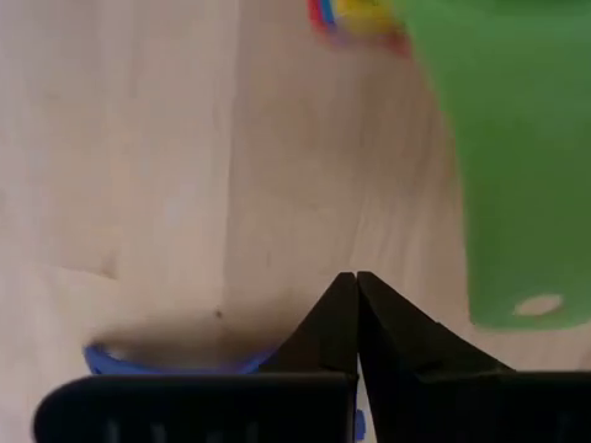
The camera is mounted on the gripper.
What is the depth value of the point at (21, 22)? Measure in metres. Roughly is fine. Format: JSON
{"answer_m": 0.14}
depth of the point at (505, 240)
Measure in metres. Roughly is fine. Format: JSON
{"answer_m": 0.13}
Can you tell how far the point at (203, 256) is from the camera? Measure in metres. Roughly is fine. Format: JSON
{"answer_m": 0.16}
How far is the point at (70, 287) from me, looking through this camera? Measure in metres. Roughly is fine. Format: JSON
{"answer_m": 0.18}
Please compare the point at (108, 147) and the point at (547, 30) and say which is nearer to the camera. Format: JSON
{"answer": "point at (547, 30)"}
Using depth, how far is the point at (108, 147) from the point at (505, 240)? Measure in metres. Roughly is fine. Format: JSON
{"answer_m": 0.14}
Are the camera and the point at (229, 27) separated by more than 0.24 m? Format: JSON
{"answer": false}
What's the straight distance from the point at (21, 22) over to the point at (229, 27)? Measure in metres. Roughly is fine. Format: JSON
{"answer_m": 0.07}
